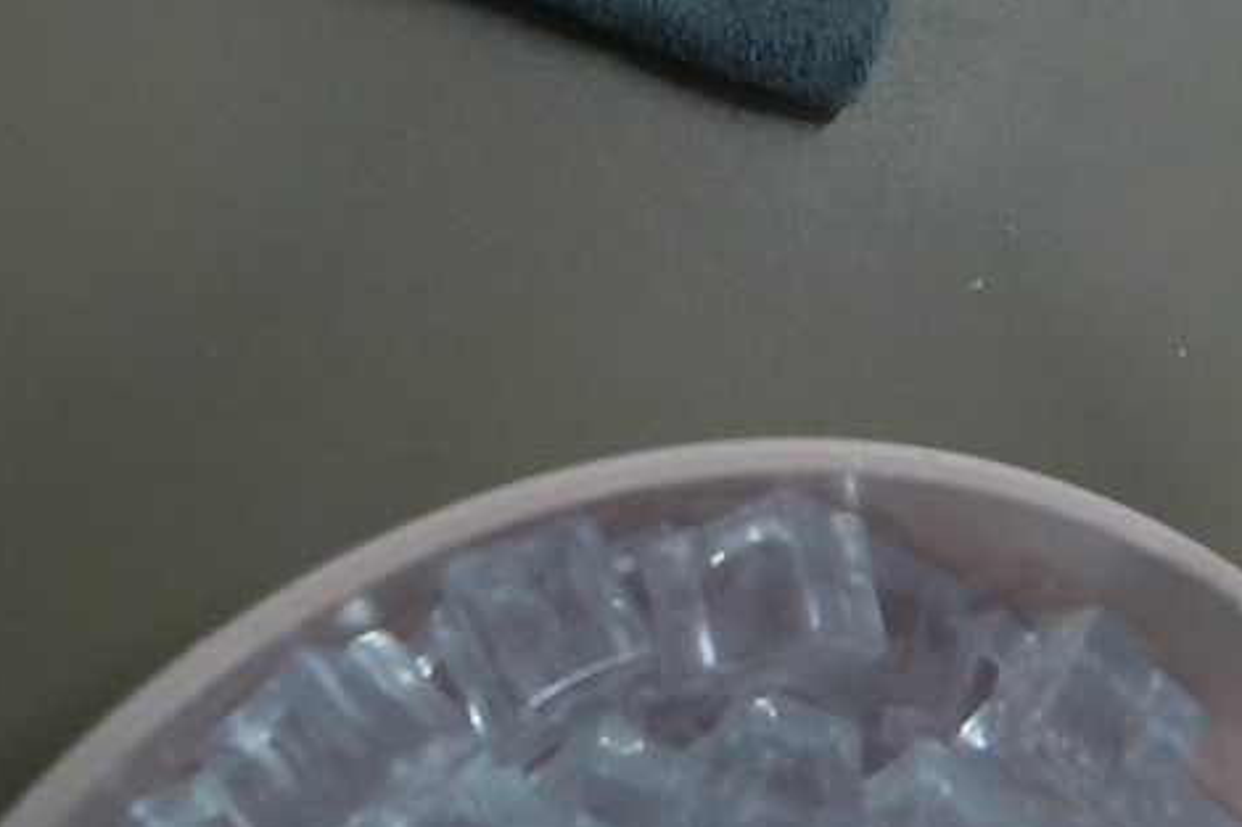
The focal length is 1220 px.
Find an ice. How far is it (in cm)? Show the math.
Location: (765, 593)
Endpoints: (656, 616), (869, 566)
Apparent size = sqrt((869 - 656)**2 + (616 - 566)**2) = 219 px
Physical size ~ 3.3 cm
Distance = focal length * physical size / apparent size = 1220 * 3.3 / 219 = 18.4 cm
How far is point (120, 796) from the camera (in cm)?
14.9
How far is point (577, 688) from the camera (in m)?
0.166
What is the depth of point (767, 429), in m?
0.232
